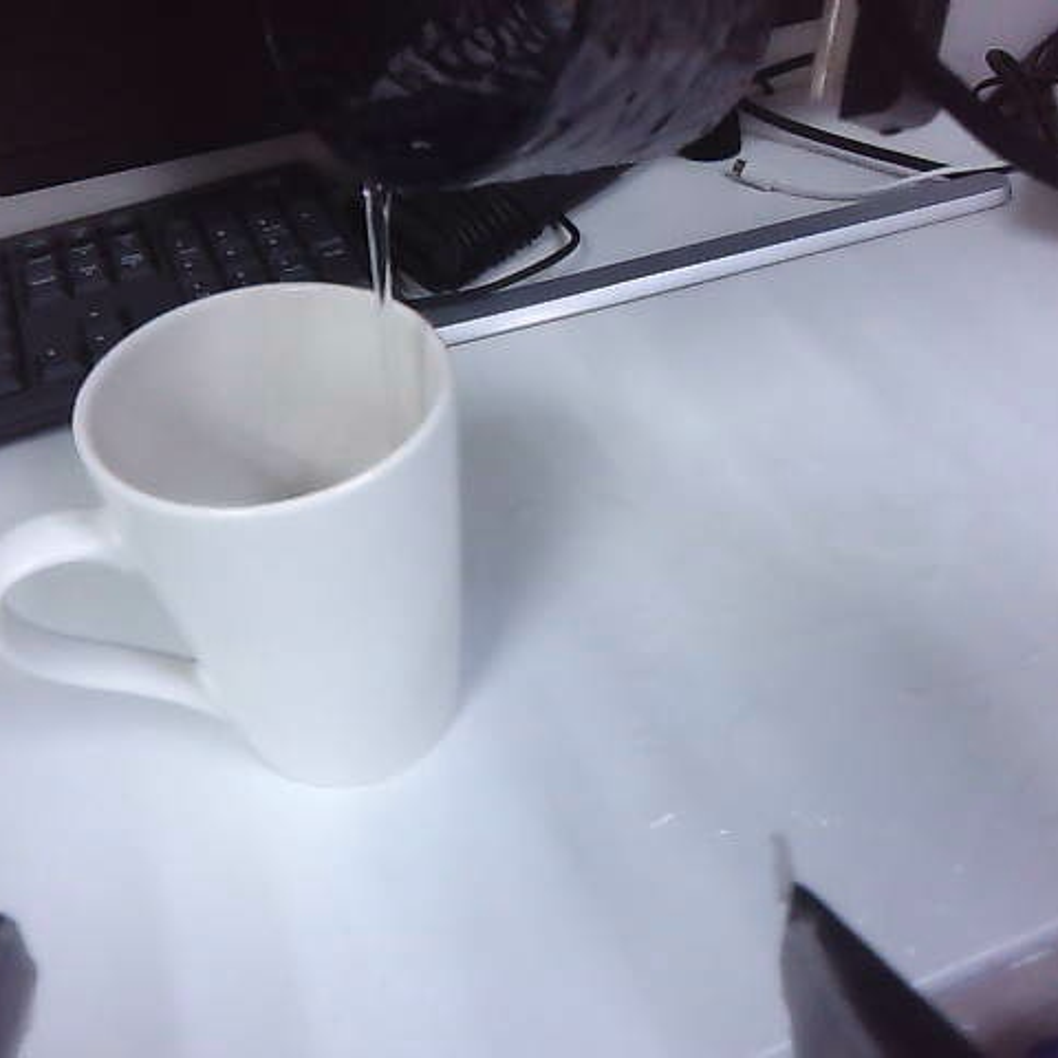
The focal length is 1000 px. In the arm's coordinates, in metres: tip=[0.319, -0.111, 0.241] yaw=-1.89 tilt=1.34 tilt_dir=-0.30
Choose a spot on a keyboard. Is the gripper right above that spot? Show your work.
Keyboard: at (14, 307)
Going straight down, the gripper lands: below the image
Error right in the image ≈ -0.208 m
Error up in the image ≈ 0.339 m
Image right, in the arm's axes = (cos(yaw), sin(yaw)) = (cos(-1.89), sin(-1.89)) = (-0.314, -0.949)
Image up, in the arm's axes = (-sin(yaw), cos(yaw)) = (0.949, -0.314)
Move = error right × image right + error up × image up = -0.208 × (-0.314, -0.949) + 0.339 × (0.949, -0.314) = (0.387, 0.091) m
Goal = tip + move = (0.319, -0.111) + (0.387, 0.091) = (0.706, -0.020) m
Length of the move = √(0.387² + 0.091²) = 0.398 m
Lined up (within 0.02 m)? 0.398 ≥ 0.02, so no
